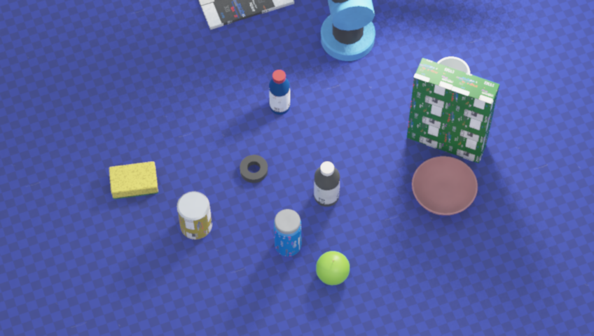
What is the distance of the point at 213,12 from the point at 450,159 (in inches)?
28.67

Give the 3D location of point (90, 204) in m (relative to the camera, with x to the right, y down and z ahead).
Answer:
(-0.489, 0.087, 3.498)

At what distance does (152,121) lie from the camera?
3.60m

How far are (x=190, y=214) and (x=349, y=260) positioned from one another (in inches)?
15.19

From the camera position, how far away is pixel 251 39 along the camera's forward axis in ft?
12.19

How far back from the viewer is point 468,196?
3.48 metres

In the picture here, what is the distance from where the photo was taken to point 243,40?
371.2cm

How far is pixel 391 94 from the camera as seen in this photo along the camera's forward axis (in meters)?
3.63

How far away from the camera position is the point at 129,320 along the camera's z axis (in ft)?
11.02

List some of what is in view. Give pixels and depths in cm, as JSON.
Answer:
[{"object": "bowl", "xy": [444, 185], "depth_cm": 351.2}, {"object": "bottle", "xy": [326, 185], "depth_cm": 340.1}]

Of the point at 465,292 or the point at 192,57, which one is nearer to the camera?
the point at 465,292

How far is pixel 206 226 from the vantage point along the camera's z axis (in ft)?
11.21

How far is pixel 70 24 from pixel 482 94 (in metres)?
1.10

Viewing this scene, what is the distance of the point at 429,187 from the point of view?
3.51 m

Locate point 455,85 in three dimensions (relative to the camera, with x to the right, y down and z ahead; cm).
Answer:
(35.7, -18.7, 331.8)

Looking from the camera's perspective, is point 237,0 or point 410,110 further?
point 237,0

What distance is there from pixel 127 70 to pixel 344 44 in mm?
542
